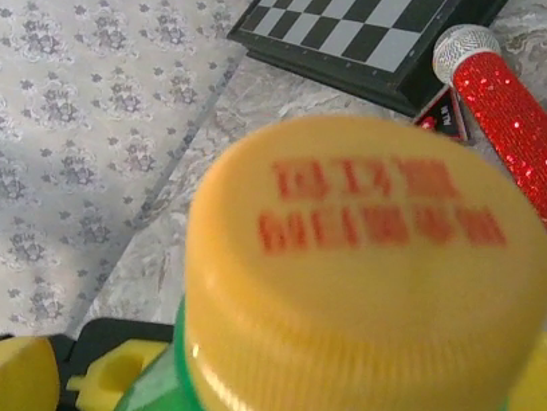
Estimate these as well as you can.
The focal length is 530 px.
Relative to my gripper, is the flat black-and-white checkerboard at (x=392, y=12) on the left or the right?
right
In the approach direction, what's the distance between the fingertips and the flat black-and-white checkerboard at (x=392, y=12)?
about 42.6 centimetres
